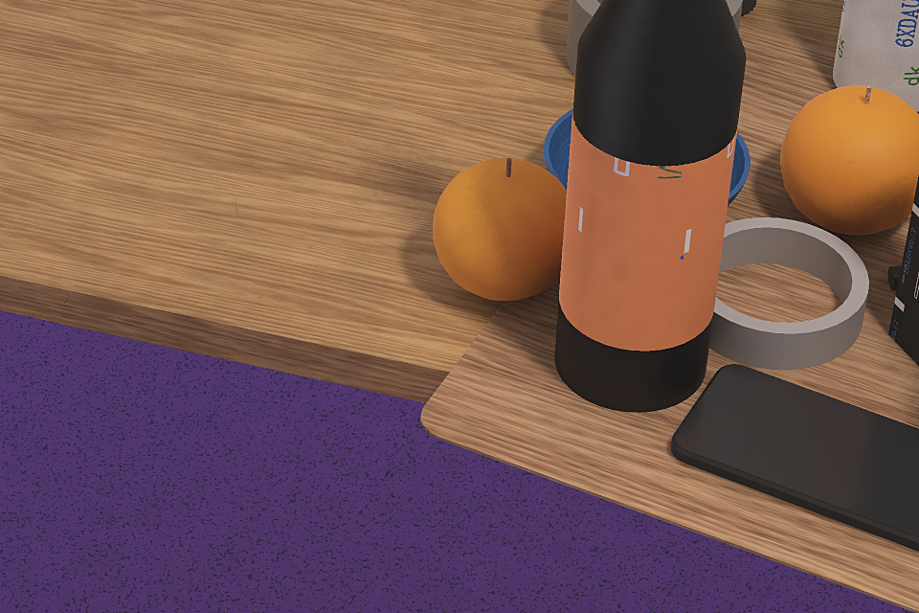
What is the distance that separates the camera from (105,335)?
2539mm

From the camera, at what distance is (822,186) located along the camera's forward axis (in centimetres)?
126.9

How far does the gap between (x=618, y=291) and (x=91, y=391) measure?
1.398m

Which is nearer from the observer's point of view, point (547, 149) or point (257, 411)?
point (547, 149)

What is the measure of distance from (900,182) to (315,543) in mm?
1153

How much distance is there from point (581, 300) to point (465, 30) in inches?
12.96

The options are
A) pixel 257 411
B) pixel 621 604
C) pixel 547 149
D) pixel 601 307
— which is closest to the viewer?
pixel 601 307

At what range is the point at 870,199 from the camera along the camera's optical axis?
1.265 metres

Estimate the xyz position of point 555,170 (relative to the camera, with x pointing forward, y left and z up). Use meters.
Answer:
(1.307, -0.051, 0.073)

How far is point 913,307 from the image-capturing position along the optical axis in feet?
3.996

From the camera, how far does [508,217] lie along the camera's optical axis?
1.213m

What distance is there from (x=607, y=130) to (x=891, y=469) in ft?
0.712

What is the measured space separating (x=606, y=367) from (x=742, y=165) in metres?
0.179

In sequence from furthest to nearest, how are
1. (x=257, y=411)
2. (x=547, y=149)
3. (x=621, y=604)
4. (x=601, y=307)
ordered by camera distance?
(x=257, y=411)
(x=621, y=604)
(x=547, y=149)
(x=601, y=307)

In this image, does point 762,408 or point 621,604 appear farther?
point 621,604

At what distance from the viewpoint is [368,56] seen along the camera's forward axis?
4.680 ft

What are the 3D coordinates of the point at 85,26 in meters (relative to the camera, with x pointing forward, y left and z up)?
(1.441, 0.220, 0.164)

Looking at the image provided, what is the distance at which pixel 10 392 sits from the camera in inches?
97.17

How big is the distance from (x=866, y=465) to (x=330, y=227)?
1.049 ft

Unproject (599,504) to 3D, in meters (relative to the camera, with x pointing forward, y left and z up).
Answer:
(2.372, -0.136, -0.191)

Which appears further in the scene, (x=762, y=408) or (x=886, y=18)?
(x=886, y=18)

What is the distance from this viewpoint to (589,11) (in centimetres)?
138.0

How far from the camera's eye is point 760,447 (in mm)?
1169
